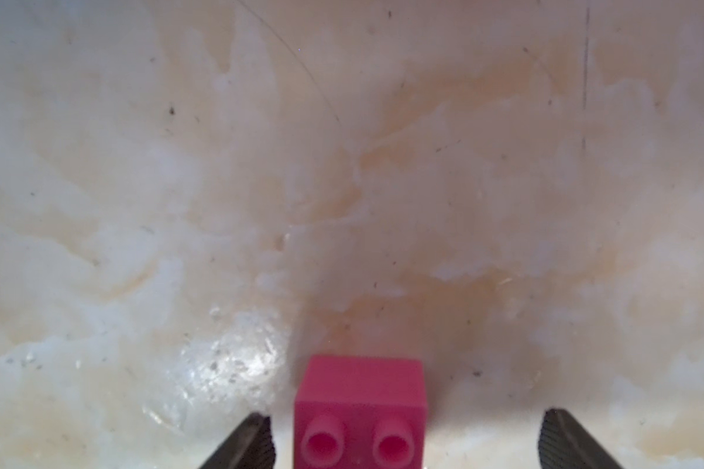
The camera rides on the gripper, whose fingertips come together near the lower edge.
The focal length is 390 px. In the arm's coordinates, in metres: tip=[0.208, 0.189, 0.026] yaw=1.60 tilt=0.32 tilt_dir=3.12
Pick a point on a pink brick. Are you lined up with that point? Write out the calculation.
Pink brick: at (361, 396)
Where the gripper would land: (404, 446)
Gap right in the picture ≈ -0.011 m
Gap up in the picture ≈ 0.010 m
Picture right, in the arm's axes = (cos(yaw), sin(yaw)) = (cos(1.60), sin(1.60)) = (-0.029, 1.000)
Picture up, in the arm's axes = (-sin(yaw), cos(yaw)) = (-1.000, -0.029)
Move = gap right * picture right + gap up * picture up = -0.011 * (-0.029, 1.000) + 0.010 * (-1.000, -0.029) = (-0.010, -0.011) m
Target = tip + move = (0.208, 0.189) + (-0.010, -0.011) = (0.198, 0.178) m
Length of the move = sqrt((-0.010)^2 + (-0.011)^2) = 0.015 m
Lined up (within 0.02 m)? 0.015 < 0.02, so yes
